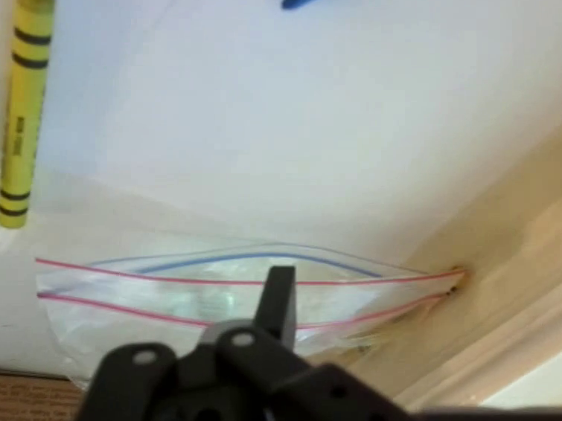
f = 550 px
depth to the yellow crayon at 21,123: 15.1 cm
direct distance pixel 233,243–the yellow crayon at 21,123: 8.9 cm
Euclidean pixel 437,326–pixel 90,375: 16.9 cm
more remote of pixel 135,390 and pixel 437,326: pixel 437,326
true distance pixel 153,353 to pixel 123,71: 8.2 cm
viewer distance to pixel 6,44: 14.3 cm
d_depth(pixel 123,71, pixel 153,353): 4.6 cm
